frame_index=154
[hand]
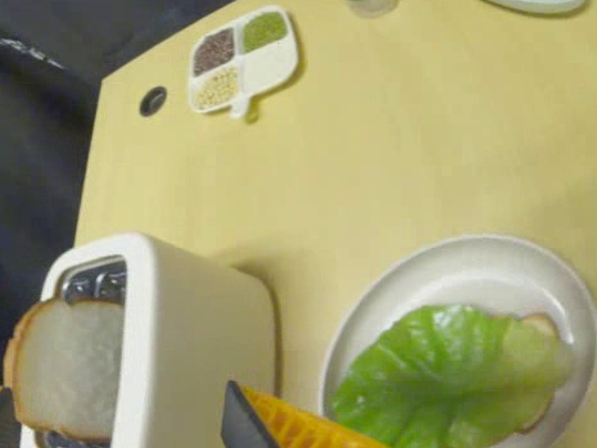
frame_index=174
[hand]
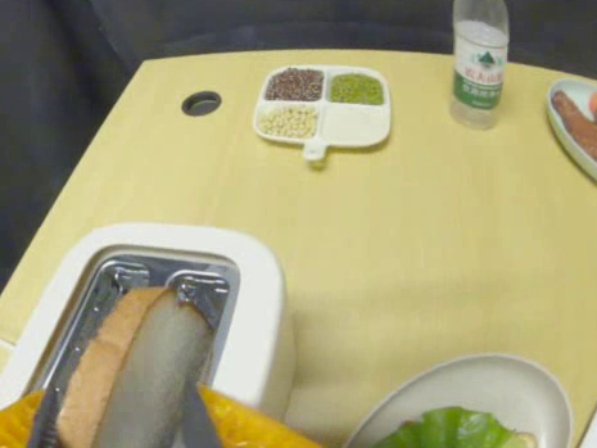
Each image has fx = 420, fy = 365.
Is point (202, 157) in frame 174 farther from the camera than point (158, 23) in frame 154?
No
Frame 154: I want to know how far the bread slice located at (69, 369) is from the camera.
17.7 cm
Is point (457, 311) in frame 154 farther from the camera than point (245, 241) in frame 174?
Yes
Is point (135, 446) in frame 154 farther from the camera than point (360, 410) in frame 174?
No
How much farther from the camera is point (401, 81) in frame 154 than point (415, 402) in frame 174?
13.3 cm
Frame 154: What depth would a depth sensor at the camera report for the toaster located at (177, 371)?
21.4 cm
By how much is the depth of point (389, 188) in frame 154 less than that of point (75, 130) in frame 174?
33.1 cm
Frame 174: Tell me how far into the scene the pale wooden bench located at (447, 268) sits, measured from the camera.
37.4 cm
